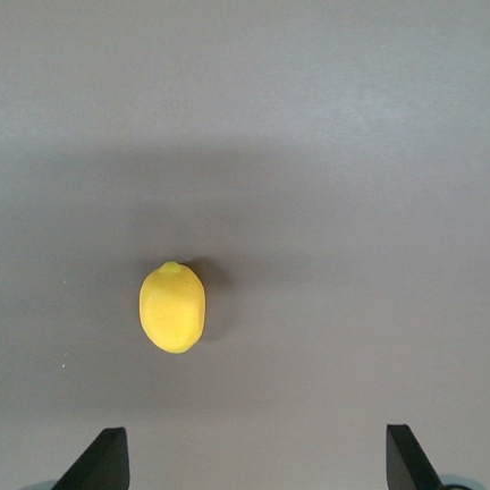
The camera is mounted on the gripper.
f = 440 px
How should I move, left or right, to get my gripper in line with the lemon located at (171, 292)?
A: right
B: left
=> B
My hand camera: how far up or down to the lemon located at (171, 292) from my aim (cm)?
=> 1.6 cm up.
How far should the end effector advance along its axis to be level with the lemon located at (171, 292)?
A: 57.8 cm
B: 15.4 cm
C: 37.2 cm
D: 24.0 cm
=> D
